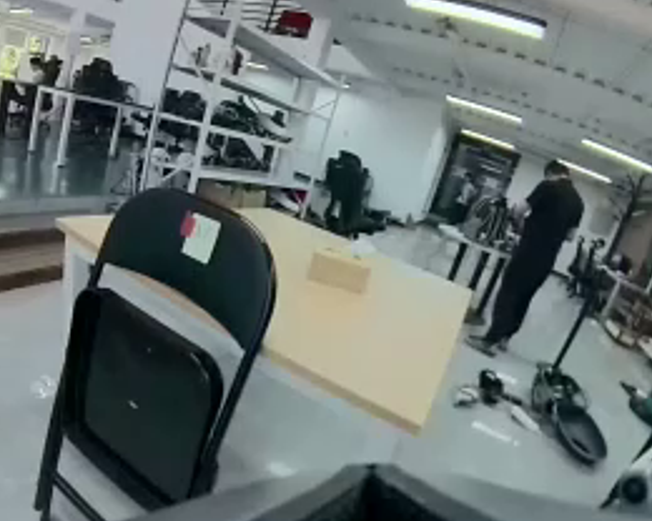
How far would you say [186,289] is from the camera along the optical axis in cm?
69.2

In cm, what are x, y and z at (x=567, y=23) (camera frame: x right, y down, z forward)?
(203.3, -208.5, 259.3)

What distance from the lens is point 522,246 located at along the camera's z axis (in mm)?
2782

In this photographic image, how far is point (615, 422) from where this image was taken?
7.202 feet

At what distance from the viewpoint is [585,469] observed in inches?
63.31

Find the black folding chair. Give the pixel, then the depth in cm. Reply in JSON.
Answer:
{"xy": [141, 386], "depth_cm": 70.7}

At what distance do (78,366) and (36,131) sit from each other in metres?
4.07

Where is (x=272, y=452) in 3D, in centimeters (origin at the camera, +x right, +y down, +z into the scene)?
(-21.6, 73.4, 135.0)

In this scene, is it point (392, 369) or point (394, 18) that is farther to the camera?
point (394, 18)

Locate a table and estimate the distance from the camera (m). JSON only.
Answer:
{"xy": [389, 331], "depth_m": 0.846}

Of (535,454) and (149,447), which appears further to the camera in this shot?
(535,454)

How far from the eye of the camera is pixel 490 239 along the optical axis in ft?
9.78

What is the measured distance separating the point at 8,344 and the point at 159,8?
22.901 ft

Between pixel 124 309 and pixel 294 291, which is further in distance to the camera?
pixel 294 291

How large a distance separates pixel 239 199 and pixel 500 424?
8.854 feet

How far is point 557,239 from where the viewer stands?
266.4 centimetres

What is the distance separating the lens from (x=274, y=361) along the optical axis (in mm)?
639

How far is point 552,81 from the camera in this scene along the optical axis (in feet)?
12.66

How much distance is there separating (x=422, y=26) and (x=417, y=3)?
1.36 m
